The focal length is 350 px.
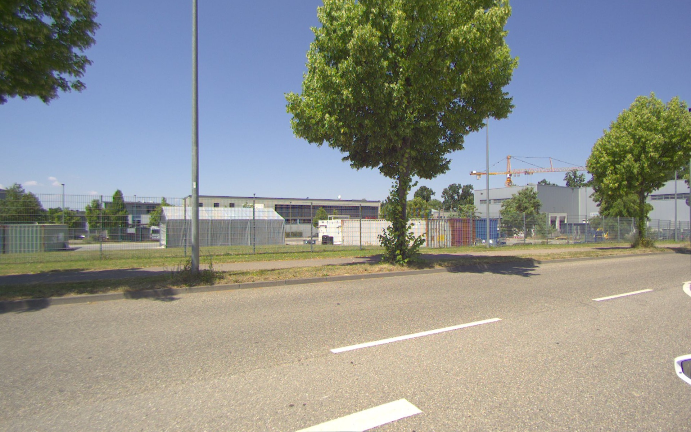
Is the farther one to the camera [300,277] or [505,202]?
[505,202]

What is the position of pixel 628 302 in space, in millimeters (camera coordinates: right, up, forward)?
(5143, -1472, 6500)

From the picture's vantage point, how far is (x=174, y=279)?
7.07 m

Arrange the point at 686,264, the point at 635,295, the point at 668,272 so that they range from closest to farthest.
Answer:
the point at 635,295 < the point at 668,272 < the point at 686,264

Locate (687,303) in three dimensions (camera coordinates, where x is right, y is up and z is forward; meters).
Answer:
(6.22, -1.49, 6.49)

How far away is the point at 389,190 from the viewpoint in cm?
1054

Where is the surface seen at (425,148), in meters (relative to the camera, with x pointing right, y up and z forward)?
(2.41, 2.10, 11.09)

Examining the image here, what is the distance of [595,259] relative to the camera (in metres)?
13.1

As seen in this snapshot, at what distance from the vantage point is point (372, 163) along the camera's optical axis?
11.8 meters

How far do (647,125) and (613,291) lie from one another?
1439 cm

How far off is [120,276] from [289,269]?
11.8 ft

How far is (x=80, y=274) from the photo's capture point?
8231 millimetres

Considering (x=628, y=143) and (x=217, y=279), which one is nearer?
(x=217, y=279)

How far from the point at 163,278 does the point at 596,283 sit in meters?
9.70

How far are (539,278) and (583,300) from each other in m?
2.26

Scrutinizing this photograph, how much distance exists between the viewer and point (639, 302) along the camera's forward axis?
652 centimetres

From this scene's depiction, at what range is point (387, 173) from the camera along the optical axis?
1255cm

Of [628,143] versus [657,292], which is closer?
[657,292]

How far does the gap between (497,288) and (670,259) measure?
1092 cm

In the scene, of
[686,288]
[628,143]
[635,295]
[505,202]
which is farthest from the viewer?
[505,202]

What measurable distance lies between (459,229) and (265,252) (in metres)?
17.2

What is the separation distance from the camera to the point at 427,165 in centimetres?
1234

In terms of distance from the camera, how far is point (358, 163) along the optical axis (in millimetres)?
11284
